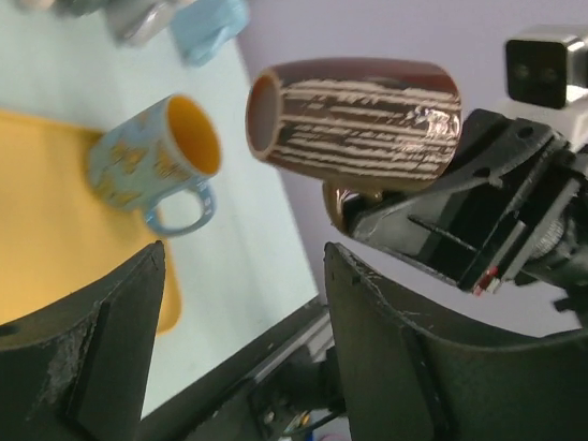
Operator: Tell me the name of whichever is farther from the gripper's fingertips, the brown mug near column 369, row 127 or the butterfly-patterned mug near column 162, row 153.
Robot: The butterfly-patterned mug
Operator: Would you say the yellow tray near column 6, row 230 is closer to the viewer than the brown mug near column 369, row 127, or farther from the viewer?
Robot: Farther
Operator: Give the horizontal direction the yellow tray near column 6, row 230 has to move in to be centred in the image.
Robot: Right
